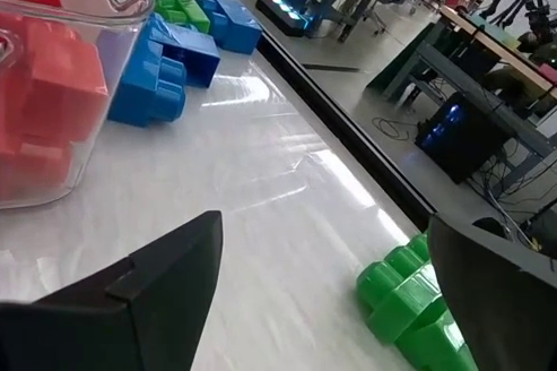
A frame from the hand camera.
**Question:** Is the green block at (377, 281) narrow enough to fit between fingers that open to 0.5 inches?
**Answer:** no

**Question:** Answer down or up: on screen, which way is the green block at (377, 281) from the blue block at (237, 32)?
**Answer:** down

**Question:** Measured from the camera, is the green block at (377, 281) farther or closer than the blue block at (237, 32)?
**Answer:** closer

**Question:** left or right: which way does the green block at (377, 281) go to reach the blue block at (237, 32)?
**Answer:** left

